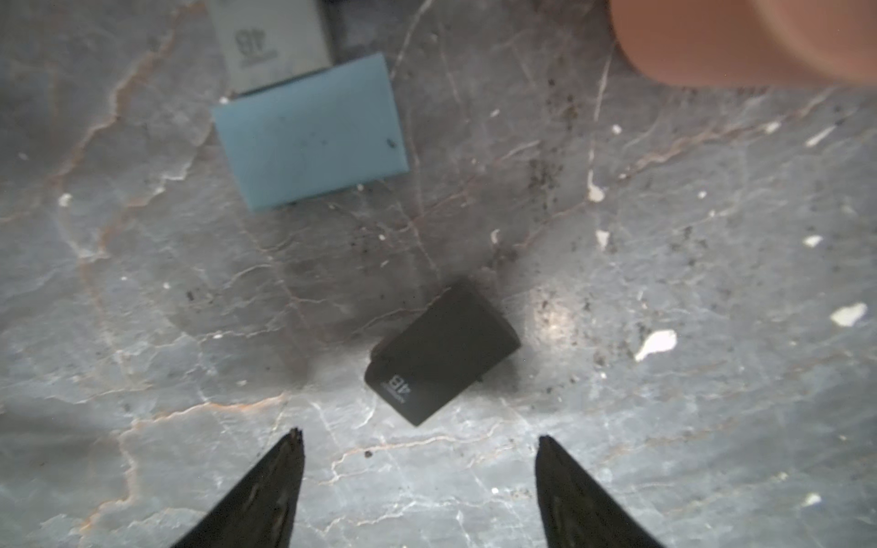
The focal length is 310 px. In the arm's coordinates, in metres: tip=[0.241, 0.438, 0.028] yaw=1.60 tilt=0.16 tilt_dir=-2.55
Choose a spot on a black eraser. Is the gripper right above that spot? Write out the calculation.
Black eraser: pixel (441, 361)
Going straight down, the gripper lands at: (427, 424)
Offset right in the image ≈ 0.004 m
Offset up in the image ≈ 0.023 m
Image right, in the arm's axes = (cos(yaw), sin(yaw)) = (cos(1.60), sin(1.60)) = (-0.029, 1.000)
Image up, in the arm's axes = (-sin(yaw), cos(yaw)) = (-1.000, -0.029)
Move = offset right * image right + offset up * image up = 0.004 * (-0.029, 1.000) + 0.023 * (-1.000, -0.029) = (-0.023, 0.003) m
Goal = tip + move = (0.241, 0.438) + (-0.023, 0.003) = (0.218, 0.441) m
Length of the move = sqrt((-0.023)^2 + 0.003^2) = 0.023 m
Lined up (within 0.02 m)? 0.023 >= 0.02, so no
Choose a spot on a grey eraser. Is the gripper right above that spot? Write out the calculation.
Grey eraser: pixel (271, 38)
Going straight down, the gripper lands at: (427, 424)
Offset right in the image ≈ -0.038 m
Offset up in the image ≈ 0.104 m
Image right, in the arm's axes = (cos(yaw), sin(yaw)) = (cos(1.60), sin(1.60)) = (-0.029, 1.000)
Image up, in the arm's axes = (-sin(yaw), cos(yaw)) = (-1.000, -0.029)
Move = offset right * image right + offset up * image up = -0.038 * (-0.029, 1.000) + 0.104 * (-1.000, -0.029) = (-0.103, -0.041) m
Goal = tip + move = (0.241, 0.438) + (-0.103, -0.041) = (0.138, 0.397) m
Length of the move = sqrt((-0.103)^2 + (-0.041)^2) = 0.111 m
Lined up (within 0.02 m)? 0.111 >= 0.02, so no
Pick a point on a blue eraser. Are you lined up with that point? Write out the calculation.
Blue eraser: pixel (311, 133)
Going straight down, the gripper lands at: (427, 424)
Offset right in the image ≈ -0.031 m
Offset up in the image ≈ 0.085 m
Image right, in the arm's axes = (cos(yaw), sin(yaw)) = (cos(1.60), sin(1.60)) = (-0.029, 1.000)
Image up, in the arm's axes = (-sin(yaw), cos(yaw)) = (-1.000, -0.029)
Move = offset right * image right + offset up * image up = -0.031 * (-0.029, 1.000) + 0.085 * (-1.000, -0.029) = (-0.084, -0.033) m
Goal = tip + move = (0.241, 0.438) + (-0.084, -0.033) = (0.157, 0.405) m
Length of the move = sqrt((-0.084)^2 + (-0.033)^2) = 0.090 m
Lined up (within 0.02 m)? 0.090 >= 0.02, so no
